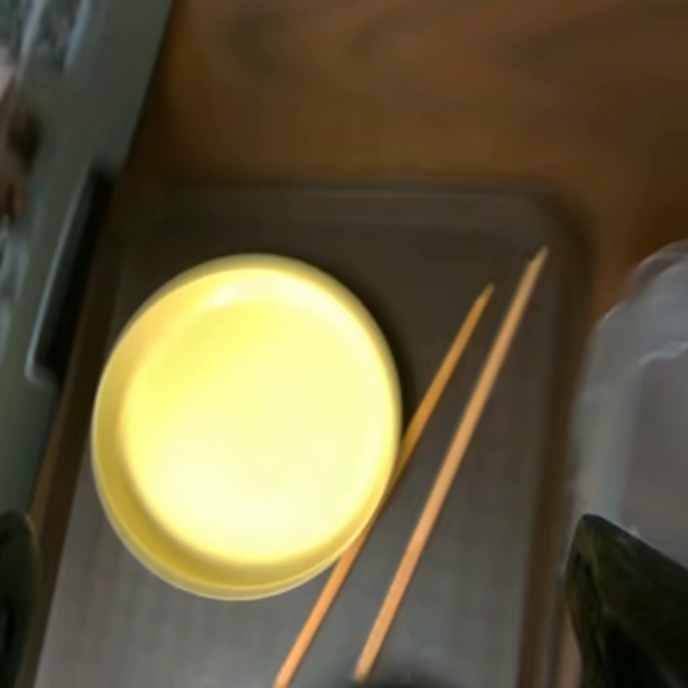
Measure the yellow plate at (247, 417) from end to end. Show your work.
Physical span ≈ 19.5 cm
Opposite edges: (204, 593), (287, 261)
Apparent span = √((287 − 204)² + (593 − 261)²) = 342 px
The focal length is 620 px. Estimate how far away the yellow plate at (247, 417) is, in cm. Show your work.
Depth = focal length × physical span ÷ apparent span = 620 × 19.5 ÷ 342 = 35.4 cm
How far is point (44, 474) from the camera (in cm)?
40.5
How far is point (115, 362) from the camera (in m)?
0.39
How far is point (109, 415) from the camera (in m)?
0.38
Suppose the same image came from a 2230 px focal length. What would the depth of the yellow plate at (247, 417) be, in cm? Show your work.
Depth = focal length × physical span ÷ apparent span = 2230 × 19.5 ÷ 342 = 127.1 cm
